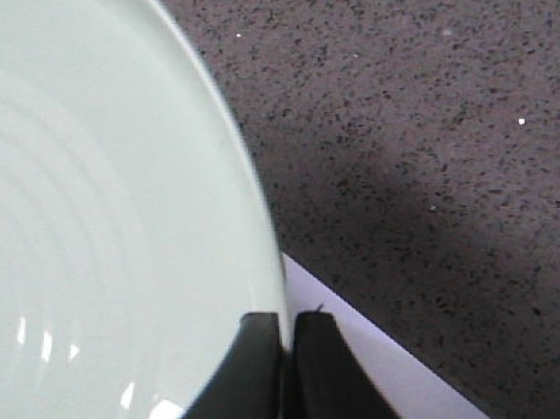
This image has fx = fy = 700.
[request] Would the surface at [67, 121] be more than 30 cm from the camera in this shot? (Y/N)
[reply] N
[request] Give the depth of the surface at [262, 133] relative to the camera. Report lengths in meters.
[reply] 0.289 m
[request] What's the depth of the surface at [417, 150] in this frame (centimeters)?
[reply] 26.5 cm
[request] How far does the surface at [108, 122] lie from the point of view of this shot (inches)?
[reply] 5.4 in
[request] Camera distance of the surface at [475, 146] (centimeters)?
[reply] 25.8 cm
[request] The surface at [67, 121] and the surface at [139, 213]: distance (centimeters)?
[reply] 2.4 cm
